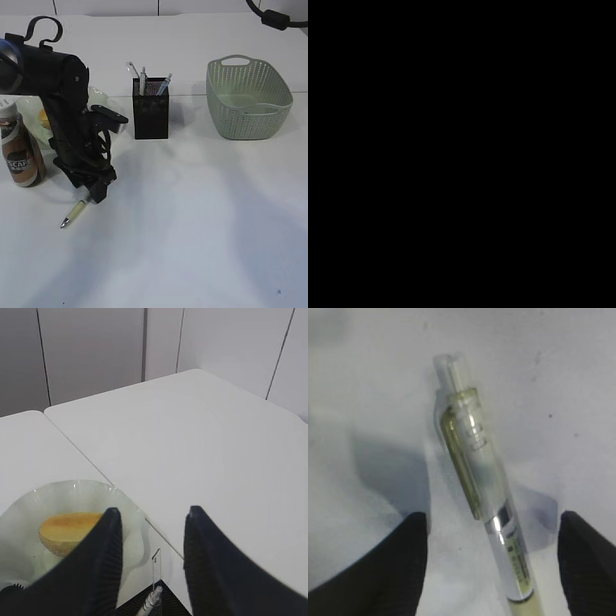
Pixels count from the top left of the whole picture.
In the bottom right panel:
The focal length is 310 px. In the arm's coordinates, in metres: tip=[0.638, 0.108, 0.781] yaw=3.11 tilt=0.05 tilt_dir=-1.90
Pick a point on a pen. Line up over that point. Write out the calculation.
Pen: pixel (483, 494)
Spot straight below the gripper: (492, 534)
Error right in the image ≈ -0.004 m
Error up in the image ≈ 0.019 m
Image right, in the arm's axes = (cos(yaw), sin(yaw)) = (cos(3.11), sin(3.11)) = (-1.000, 0.032)
Image up, in the arm's axes = (-sin(yaw), cos(yaw)) = (-0.032, -1.000)
Move = error right * image right + error up * image up = -0.004 * (-1.000, 0.032) + 0.019 * (-0.032, -1.000) = (0.003, -0.019) m
Goal = tip + move = (0.638, 0.108) + (0.003, -0.019) = (0.641, 0.089) m
Length of the move = sqrt(0.003^2 + (-0.019)^2) = 0.019 m
Already lined up (within 0.02 m)? 0.019 < 0.02, so yes
